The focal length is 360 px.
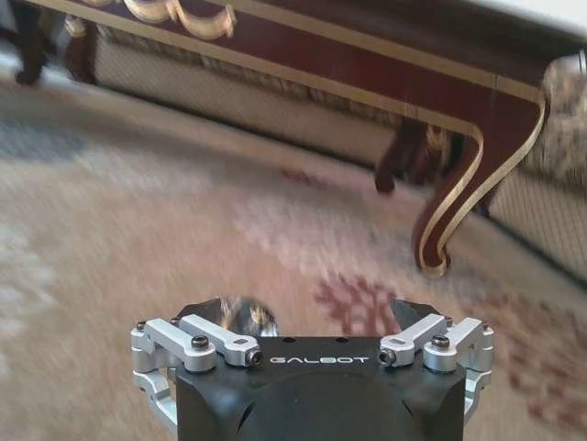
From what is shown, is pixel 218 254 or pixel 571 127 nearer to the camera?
pixel 218 254

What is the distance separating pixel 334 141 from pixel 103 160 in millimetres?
1208

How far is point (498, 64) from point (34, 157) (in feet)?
3.13

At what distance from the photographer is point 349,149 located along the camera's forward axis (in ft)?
6.05

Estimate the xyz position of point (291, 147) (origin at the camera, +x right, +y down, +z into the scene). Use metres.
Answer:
(0.016, -0.400, 1.874)

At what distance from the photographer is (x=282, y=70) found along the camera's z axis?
0.69 m

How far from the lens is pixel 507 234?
1394 millimetres

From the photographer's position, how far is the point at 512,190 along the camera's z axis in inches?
53.86

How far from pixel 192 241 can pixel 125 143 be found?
612 millimetres

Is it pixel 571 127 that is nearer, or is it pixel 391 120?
pixel 571 127

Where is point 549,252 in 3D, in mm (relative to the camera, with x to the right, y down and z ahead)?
(836, 89, 1133)

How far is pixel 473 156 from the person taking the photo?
2.319ft

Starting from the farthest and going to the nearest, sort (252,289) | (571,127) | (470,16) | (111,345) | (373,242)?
(571,127), (373,242), (470,16), (252,289), (111,345)

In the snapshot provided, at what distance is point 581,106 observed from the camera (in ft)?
4.19

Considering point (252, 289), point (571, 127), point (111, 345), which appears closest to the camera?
point (111, 345)

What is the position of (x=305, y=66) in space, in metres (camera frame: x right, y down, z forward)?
(0.034, -0.299, 0.678)

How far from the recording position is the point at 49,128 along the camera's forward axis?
1008mm

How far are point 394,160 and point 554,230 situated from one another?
0.58 metres

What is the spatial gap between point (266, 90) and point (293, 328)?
153.7cm

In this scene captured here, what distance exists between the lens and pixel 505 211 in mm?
1388

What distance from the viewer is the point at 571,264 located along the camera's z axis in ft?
3.42

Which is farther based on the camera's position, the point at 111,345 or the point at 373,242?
the point at 373,242

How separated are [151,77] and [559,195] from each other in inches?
72.15
